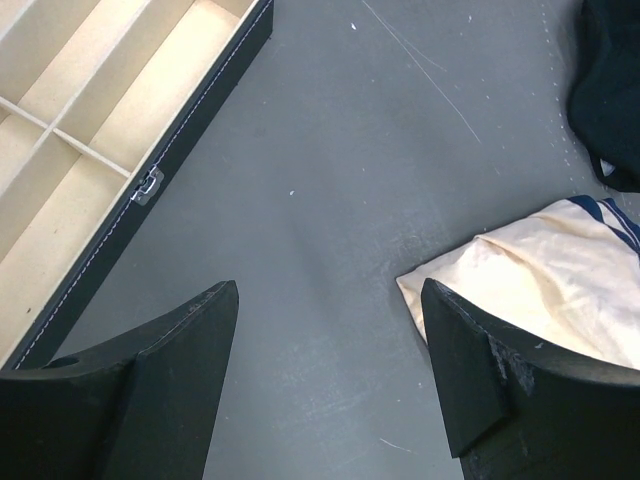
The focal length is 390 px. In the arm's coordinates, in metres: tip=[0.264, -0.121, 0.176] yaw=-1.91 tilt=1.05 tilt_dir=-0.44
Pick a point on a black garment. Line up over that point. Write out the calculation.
Black garment: pixel (603, 112)
Spot straight below the gripper: (297, 300)
Gap right in the picture ≈ 0.279 m
Gap up in the picture ≈ 0.168 m
Picture right, in the arm's axes = (cos(yaw), sin(yaw)) = (cos(-1.91), sin(-1.91)) = (-0.333, -0.943)
Picture up, in the arm's axes = (-sin(yaw), cos(yaw)) = (0.943, -0.333)
Move = gap right · picture right + gap up · picture up = 0.279 · (-0.333, -0.943) + 0.168 · (0.943, -0.333) = (0.066, -0.319) m
Target = tip + move = (0.264, -0.121) + (0.066, -0.319) = (0.330, -0.440) m
Distance to move = √(0.066² + (-0.319)²) = 0.326 m
Lined up already (within 0.02 m)? 0.326 ≥ 0.02, so no
